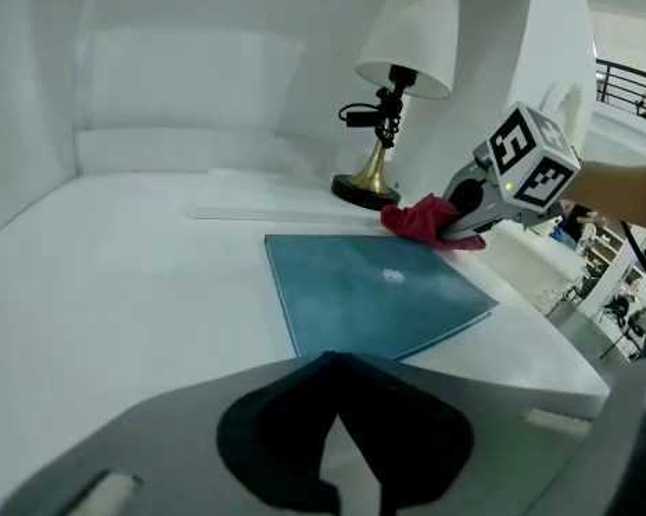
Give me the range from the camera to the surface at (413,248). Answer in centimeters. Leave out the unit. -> 25.2
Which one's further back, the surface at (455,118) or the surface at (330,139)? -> surface at (330,139)
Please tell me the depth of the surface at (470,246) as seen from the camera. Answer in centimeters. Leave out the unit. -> 26.9
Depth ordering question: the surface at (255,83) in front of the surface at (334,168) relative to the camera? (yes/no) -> Yes.
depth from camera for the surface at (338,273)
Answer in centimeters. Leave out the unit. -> 17.4
